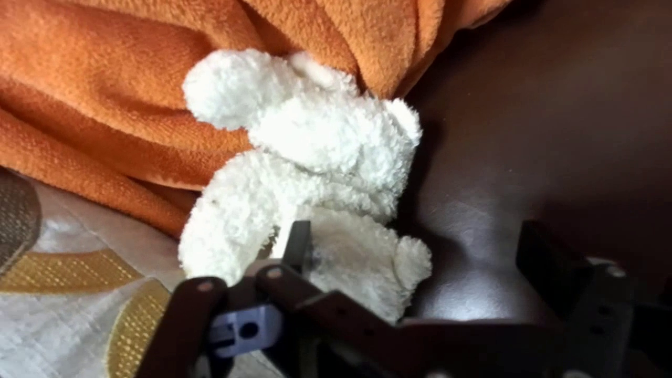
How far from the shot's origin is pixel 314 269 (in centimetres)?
15.6

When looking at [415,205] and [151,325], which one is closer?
[151,325]

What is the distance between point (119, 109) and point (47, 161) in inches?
1.46

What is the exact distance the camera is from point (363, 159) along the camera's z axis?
7.89 inches

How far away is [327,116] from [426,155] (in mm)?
83

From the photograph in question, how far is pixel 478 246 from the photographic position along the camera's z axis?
0.739 ft

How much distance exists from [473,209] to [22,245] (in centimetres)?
21.8

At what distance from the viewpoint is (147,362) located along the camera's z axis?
0.268 feet

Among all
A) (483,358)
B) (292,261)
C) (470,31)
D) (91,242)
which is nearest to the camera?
(483,358)

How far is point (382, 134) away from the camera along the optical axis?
7.81 inches

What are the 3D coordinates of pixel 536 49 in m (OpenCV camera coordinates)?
(0.122, -0.087, 0.238)

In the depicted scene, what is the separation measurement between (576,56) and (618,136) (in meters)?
0.054

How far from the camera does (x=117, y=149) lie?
19.2cm

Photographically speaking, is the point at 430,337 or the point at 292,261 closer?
the point at 430,337

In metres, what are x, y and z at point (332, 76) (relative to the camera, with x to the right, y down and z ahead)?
(-0.003, -0.060, 0.204)

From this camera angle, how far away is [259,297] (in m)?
0.111

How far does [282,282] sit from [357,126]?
105 millimetres

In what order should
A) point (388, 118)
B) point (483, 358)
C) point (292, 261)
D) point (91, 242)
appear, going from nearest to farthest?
point (483, 358), point (292, 261), point (91, 242), point (388, 118)

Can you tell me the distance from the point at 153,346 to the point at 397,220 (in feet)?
0.582

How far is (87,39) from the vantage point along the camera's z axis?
15.7 centimetres

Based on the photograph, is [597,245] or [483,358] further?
[597,245]

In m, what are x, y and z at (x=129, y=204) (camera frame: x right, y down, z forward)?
(-0.102, 0.007, 0.188)

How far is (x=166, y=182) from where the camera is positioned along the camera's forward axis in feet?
0.656
